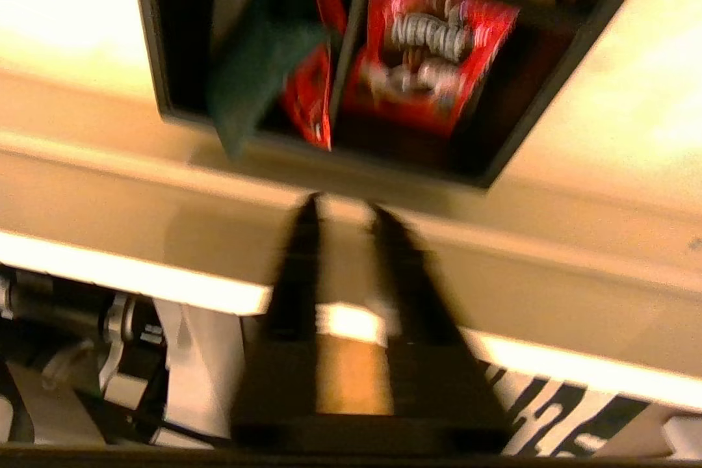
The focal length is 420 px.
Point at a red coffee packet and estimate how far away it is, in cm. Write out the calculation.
Pixel: (433, 38)
Edges: (367, 41), (484, 73)
Apparent span = sqrt((484 - 367)**2 + (73 - 41)**2) = 121 px
Physical span ~ 5.9 cm
Distance from the camera = focal length * physical span / apparent span = 420 * 5.9 / 121 = 20.5 cm
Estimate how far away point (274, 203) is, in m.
0.215
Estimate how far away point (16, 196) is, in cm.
19.3
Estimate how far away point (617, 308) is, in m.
0.198
